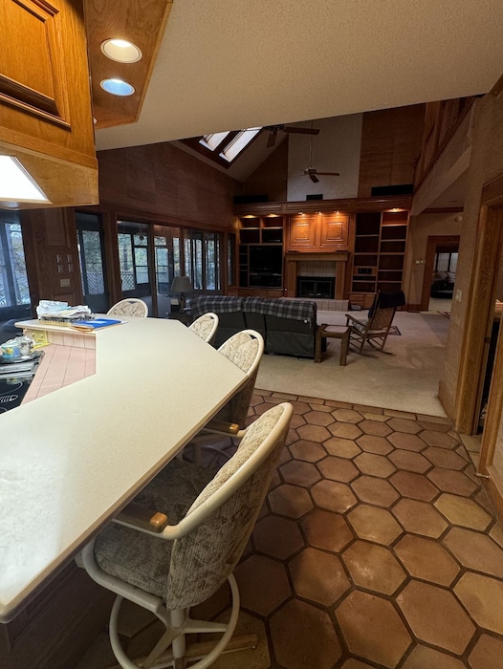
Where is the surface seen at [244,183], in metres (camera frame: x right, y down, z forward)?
(-0.21, -4.23, 8.67)

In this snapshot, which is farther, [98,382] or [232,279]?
[232,279]

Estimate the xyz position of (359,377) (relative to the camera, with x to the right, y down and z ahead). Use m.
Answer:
(1.19, 0.46, 3.60)

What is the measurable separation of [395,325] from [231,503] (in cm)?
613

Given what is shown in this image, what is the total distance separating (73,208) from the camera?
371 centimetres

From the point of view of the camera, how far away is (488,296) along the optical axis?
221 centimetres

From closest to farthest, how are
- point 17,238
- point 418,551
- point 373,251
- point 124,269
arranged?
1. point 418,551
2. point 17,238
3. point 124,269
4. point 373,251

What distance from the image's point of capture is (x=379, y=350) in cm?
459

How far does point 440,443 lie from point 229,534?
2.19 meters

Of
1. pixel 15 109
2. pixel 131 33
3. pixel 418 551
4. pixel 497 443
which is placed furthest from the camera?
pixel 497 443

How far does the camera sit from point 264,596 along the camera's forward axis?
135 cm

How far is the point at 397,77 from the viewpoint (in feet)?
5.85

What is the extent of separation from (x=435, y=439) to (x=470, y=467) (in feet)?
1.04

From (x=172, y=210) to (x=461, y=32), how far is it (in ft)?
16.5

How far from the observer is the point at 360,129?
292 inches

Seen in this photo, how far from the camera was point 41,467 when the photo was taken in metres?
0.76

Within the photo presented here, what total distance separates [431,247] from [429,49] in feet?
21.8

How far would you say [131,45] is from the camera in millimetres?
1142

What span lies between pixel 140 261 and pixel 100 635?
476cm

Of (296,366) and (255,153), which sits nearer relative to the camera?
(296,366)

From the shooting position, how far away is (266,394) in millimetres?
3114

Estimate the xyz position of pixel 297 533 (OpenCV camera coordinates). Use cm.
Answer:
(23, 98, 163)

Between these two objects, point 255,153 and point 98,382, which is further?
point 255,153
